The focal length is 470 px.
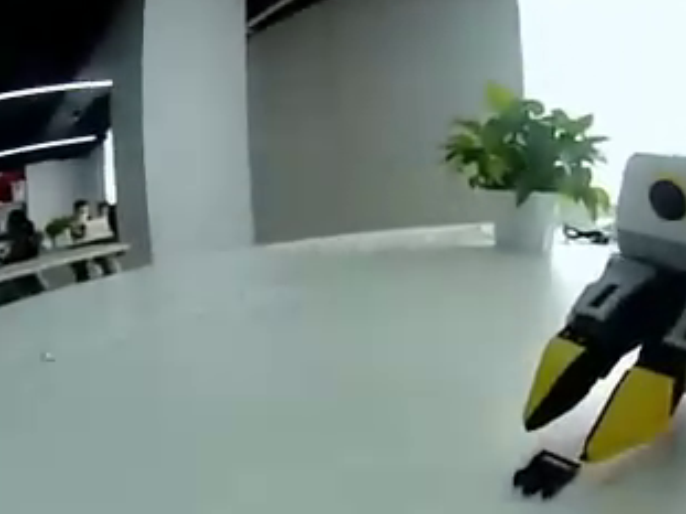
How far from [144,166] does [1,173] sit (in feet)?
9.14

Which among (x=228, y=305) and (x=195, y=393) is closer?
(x=195, y=393)

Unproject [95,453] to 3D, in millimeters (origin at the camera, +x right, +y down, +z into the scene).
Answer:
(-135, 96, 210)

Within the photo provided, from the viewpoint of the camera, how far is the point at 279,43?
374.6 cm

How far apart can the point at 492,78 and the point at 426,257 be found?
2.06 m

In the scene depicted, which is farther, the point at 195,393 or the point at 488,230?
the point at 488,230

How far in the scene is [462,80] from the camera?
8.538 feet

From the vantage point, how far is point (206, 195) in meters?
3.04

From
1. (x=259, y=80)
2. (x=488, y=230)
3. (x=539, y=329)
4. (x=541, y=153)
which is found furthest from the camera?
(x=259, y=80)

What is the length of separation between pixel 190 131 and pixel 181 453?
3025mm

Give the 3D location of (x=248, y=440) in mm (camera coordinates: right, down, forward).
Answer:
(-49, 90, 219)

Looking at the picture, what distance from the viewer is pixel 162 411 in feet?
0.84

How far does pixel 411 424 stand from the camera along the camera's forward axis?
22.7cm

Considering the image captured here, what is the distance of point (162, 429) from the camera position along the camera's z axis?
235 mm

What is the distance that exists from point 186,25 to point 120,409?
3176 mm

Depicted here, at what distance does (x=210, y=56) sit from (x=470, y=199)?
1953 millimetres

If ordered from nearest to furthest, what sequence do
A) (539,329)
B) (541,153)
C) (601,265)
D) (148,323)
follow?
(539,329) → (148,323) → (601,265) → (541,153)

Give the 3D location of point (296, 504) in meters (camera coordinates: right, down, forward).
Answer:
(-0.019, 0.097, 0.166)

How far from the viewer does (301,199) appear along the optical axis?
3770mm

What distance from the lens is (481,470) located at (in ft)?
0.59

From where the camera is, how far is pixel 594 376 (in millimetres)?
202

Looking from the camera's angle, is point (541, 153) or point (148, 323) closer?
point (148, 323)

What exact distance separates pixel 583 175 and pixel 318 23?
3.09 metres
